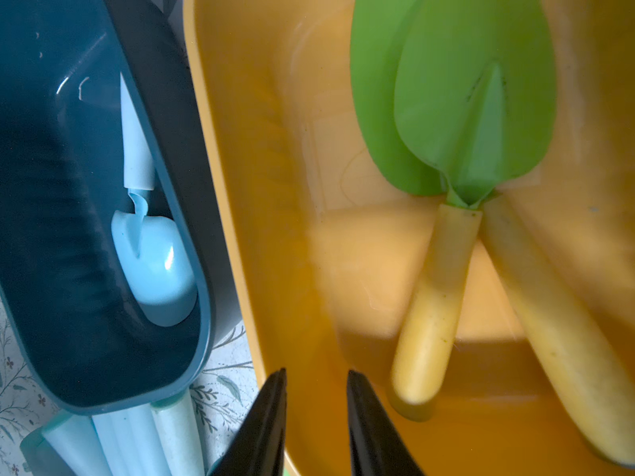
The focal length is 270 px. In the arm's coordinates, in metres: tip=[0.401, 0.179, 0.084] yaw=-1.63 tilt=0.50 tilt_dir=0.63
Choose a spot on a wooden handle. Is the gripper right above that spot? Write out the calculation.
Wooden handle: pixel (598, 393)
Where the gripper would land: (359, 316)
Offset right in the picture ~ 0.095 m
Offset up in the picture ~ -0.002 m
Picture right, in the arm's axes = (cos(yaw), sin(yaw)) = (cos(-1.63), sin(-1.63)) = (-0.059, -0.998)
Picture up, in the arm's axes = (-sin(yaw), cos(yaw)) = (0.998, -0.059)
Move = offset right * picture right + offset up * picture up = 0.095 * (-0.059, -0.998) + (-0.002) * (0.998, -0.059) = (-0.008, -0.095) m
Goal = tip + move = (0.401, 0.179) + (-0.008, -0.095) = (0.393, 0.084) m
Distance to move = sqrt((-0.008)**2 + (-0.095)**2) = 0.095 m
Lined up (within 0.02 m)? 0.095 >= 0.02, so no
